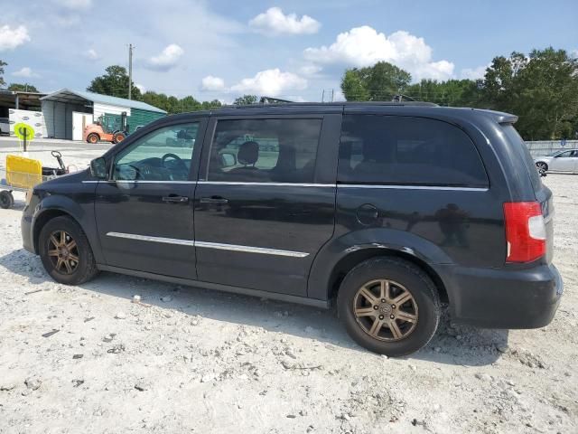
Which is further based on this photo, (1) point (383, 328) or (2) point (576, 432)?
(1) point (383, 328)

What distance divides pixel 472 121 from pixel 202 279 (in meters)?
2.61

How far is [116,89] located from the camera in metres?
78.4

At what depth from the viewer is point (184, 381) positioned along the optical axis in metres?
3.07

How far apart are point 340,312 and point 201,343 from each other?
1145mm

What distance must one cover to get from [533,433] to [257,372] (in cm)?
176

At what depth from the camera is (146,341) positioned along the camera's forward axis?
362cm

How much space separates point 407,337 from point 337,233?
94 cm

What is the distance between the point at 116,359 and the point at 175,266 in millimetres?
1049

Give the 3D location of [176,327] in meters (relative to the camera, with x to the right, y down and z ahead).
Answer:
(-0.97, 0.96, 3.87)

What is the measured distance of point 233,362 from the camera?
11.0 feet

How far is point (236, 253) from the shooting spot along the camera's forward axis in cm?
385

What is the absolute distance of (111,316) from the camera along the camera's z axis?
13.3 ft

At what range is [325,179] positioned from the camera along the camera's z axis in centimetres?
351

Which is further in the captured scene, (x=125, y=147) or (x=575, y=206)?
(x=575, y=206)

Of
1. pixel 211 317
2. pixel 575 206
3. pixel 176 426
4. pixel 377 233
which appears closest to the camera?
pixel 176 426

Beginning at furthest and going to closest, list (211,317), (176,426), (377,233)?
(211,317) → (377,233) → (176,426)

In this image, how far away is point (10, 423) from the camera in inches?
103

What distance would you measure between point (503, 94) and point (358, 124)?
57.9 metres

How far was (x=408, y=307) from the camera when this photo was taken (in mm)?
3377

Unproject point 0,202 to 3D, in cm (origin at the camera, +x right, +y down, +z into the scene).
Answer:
(-557, -29, 862)

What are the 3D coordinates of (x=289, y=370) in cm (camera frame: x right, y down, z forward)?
(0, 111, 325)
